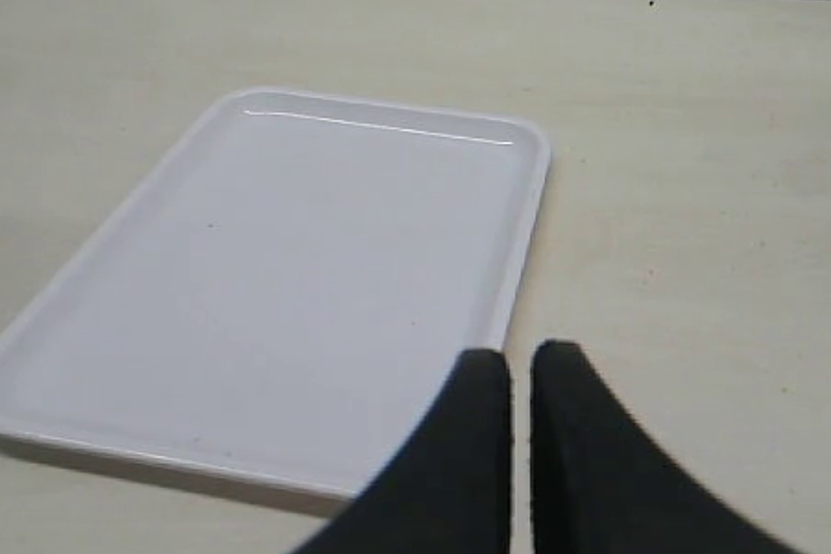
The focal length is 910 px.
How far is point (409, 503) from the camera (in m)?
0.077
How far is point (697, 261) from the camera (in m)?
0.428
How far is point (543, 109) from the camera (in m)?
0.543
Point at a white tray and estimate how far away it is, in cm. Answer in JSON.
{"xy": [266, 318], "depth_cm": 39.3}
